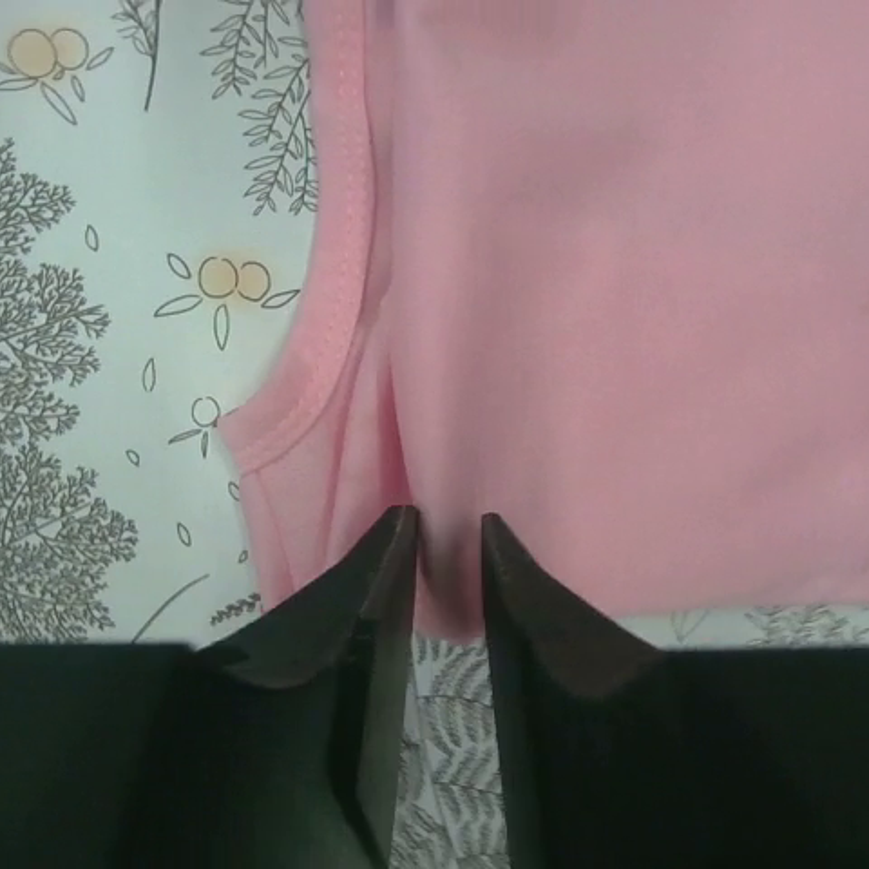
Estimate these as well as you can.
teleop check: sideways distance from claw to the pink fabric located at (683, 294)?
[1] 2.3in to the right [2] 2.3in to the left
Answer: [1] 2.3in to the right
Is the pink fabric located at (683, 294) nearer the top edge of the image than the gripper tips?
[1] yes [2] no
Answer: [1] yes
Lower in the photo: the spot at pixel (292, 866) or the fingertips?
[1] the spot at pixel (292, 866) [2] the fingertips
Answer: [1] the spot at pixel (292, 866)
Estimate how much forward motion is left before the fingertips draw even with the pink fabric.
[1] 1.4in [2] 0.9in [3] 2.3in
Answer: [3] 2.3in
